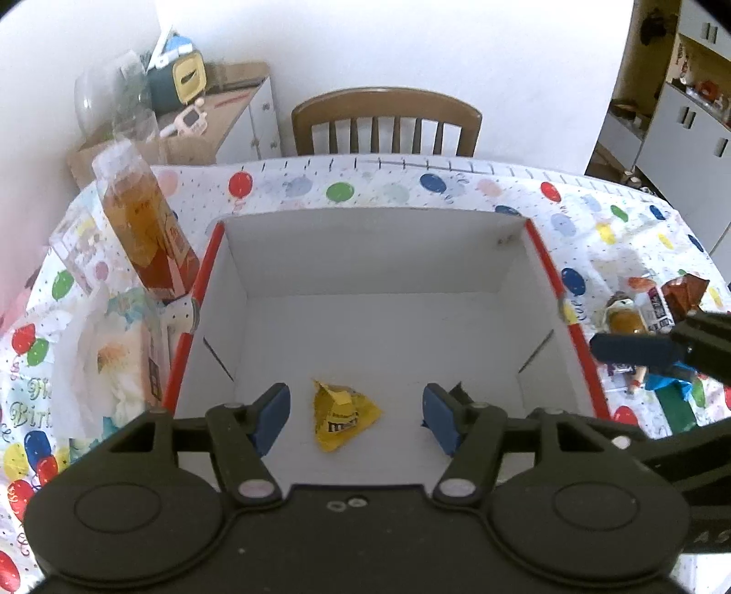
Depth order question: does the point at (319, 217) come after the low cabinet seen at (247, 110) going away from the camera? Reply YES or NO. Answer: NO.
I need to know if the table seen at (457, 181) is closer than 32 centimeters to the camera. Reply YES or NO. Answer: NO.
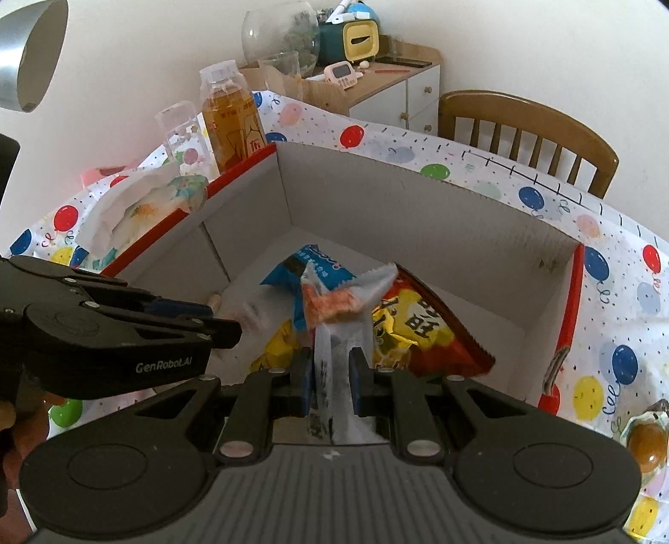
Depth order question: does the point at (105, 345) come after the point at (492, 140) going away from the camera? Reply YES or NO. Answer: NO.
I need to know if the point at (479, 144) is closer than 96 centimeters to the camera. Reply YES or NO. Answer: YES.
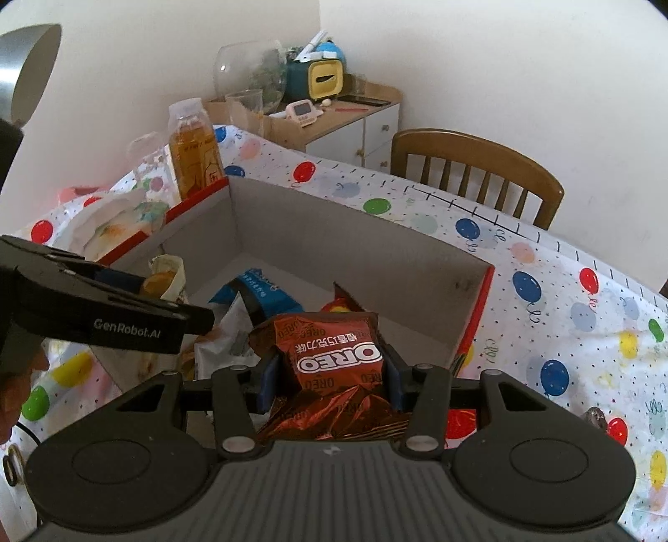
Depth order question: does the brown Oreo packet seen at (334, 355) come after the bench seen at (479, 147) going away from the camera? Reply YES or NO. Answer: NO.
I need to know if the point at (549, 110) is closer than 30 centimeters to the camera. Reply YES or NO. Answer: NO.
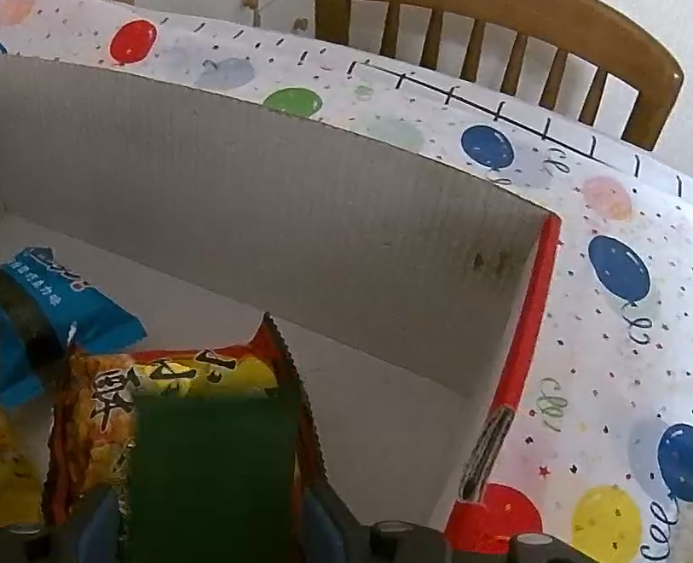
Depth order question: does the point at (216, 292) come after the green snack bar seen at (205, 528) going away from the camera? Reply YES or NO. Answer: YES.
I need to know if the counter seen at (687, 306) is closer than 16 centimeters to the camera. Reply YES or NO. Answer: NO.
